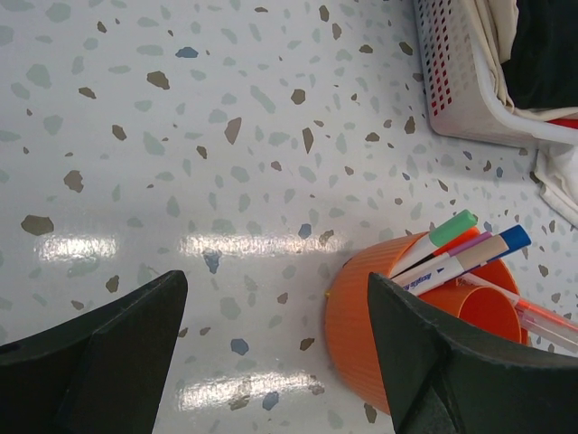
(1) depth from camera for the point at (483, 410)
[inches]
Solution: 2.3
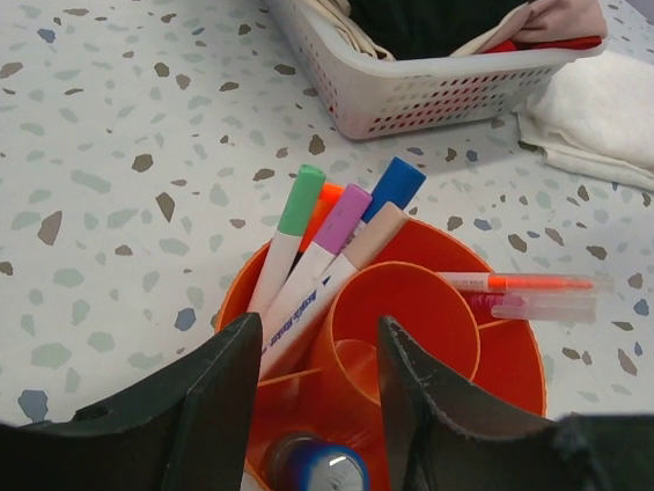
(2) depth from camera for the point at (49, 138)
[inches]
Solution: 13.5
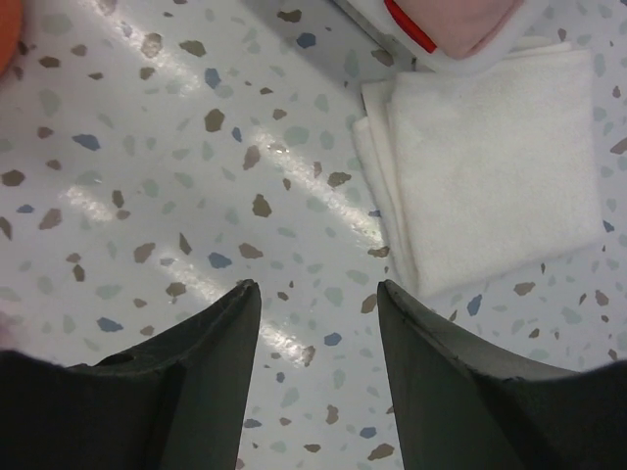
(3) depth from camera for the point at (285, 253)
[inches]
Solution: 12.9
